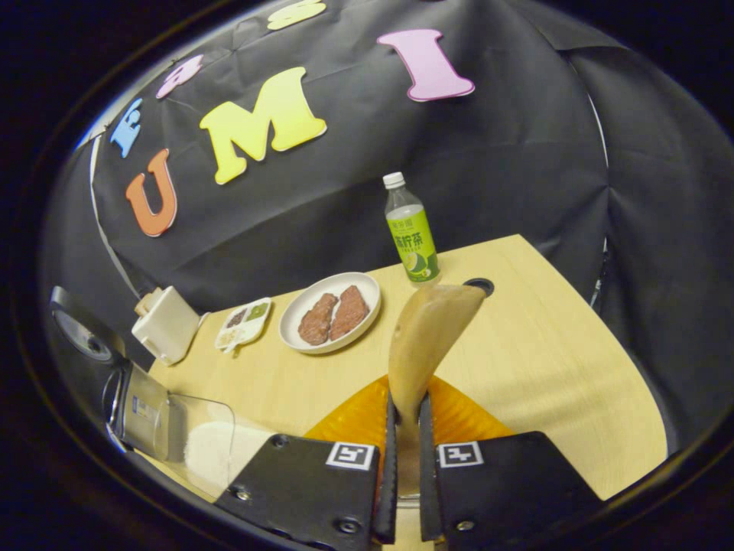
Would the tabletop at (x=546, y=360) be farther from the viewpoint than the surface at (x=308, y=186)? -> No
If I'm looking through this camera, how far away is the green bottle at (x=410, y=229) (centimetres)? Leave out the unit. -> 35.1
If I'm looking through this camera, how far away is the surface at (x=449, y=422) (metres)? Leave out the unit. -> 0.084
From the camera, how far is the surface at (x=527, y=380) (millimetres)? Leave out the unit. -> 194
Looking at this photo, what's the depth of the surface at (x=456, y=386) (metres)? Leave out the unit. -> 0.233
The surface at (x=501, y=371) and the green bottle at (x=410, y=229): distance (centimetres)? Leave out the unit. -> 25.1
